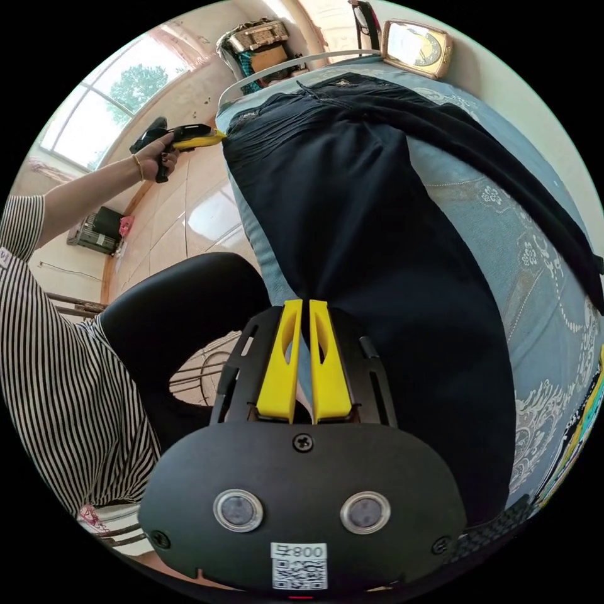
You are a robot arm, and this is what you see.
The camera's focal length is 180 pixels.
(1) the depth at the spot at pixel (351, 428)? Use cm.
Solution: 4.8 cm.
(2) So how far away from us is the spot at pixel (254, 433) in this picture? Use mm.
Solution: 46 mm.
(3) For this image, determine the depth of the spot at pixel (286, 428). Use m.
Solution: 0.048 m.
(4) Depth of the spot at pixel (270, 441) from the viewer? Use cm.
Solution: 4.4 cm.
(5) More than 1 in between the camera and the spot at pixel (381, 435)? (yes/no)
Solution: Yes.
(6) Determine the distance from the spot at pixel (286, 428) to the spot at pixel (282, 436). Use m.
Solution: 0.003 m.
